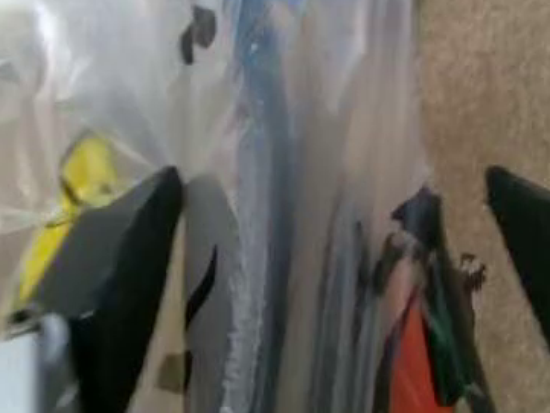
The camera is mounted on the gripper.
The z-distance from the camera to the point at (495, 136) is 318 millimetres.
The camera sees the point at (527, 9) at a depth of 326 millimetres.
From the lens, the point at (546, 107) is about 306 millimetres away.
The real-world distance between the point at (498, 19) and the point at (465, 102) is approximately 51 millimetres.
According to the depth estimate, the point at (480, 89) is 329 millimetres from the camera.
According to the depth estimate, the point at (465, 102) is 332 millimetres from the camera.
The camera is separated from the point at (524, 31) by 324 millimetres.
